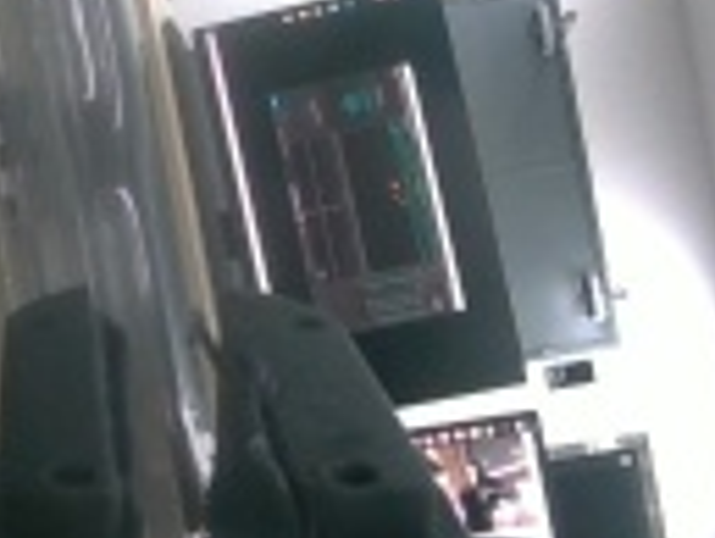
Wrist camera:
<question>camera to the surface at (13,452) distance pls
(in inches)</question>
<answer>Around 3 inches.</answer>
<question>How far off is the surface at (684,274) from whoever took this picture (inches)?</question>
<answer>163 inches or so.</answer>
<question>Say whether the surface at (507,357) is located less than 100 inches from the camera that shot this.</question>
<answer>Yes</answer>
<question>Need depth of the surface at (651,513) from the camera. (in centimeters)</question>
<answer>I'd estimate 401 centimeters.</answer>
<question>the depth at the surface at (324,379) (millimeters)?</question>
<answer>The surface at (324,379) sits about 88 millimeters away.</answer>
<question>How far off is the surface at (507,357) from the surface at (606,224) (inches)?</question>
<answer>Close to 94 inches.</answer>
